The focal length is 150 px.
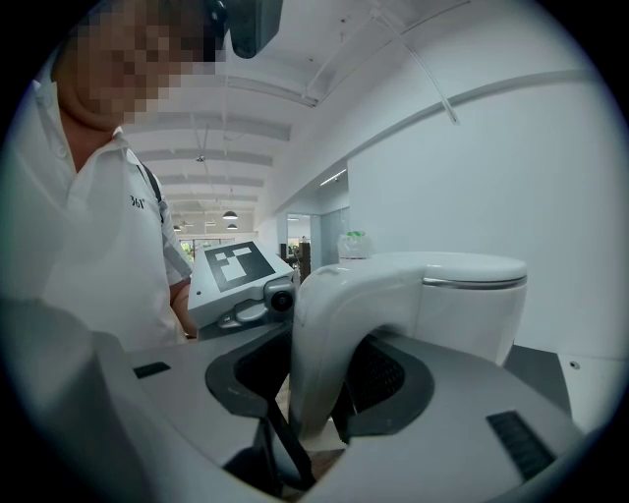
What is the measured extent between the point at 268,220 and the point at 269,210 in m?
0.89

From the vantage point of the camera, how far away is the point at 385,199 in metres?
1.02

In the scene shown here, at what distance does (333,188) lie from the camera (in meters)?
3.98

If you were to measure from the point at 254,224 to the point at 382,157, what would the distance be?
18.963ft

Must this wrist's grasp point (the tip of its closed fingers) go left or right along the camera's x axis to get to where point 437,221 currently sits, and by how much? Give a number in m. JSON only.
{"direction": "right", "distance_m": 0.709}

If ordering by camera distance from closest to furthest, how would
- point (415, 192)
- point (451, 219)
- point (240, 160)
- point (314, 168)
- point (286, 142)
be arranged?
point (451, 219) → point (415, 192) → point (314, 168) → point (286, 142) → point (240, 160)

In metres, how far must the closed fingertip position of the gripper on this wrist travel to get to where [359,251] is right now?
0.94

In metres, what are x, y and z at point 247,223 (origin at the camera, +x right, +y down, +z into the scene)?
(-2.899, -1.124, 5.809)

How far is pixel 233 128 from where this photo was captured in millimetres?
2198

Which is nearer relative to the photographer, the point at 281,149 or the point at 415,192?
the point at 415,192

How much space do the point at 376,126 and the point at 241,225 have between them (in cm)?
599.5

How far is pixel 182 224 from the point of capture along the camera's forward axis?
483.0 cm

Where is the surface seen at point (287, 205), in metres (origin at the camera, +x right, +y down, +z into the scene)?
(-0.683, -1.046, 3.359)

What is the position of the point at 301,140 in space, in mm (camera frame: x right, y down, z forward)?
(-268, -1907, 2232)

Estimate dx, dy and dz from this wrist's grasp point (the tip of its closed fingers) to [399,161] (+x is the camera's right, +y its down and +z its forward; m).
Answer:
(0.596, -0.686, 0.776)

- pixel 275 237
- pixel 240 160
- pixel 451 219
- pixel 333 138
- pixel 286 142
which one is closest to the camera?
pixel 451 219

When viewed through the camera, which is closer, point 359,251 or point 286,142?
point 359,251

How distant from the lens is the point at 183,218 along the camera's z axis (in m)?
4.83

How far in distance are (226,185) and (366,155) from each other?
5.27 meters

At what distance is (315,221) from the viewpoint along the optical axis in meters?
5.29

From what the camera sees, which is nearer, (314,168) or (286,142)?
(314,168)

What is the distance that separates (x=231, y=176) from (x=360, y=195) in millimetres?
4969

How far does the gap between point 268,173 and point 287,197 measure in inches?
91.62

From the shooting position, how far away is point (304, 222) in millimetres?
5363

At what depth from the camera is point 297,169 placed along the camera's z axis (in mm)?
2387

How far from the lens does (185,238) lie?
5.05 meters
